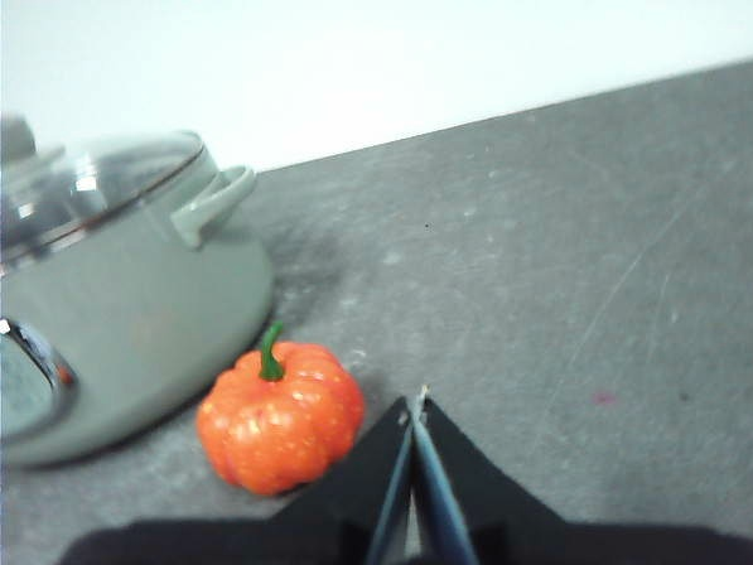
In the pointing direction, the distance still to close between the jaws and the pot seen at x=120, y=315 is 18 centimetres.
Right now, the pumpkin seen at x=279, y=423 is 16 centimetres from the gripper tips.
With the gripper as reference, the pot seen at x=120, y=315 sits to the left.
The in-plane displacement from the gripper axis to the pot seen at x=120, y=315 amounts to 17 centimetres left and 5 centimetres down.
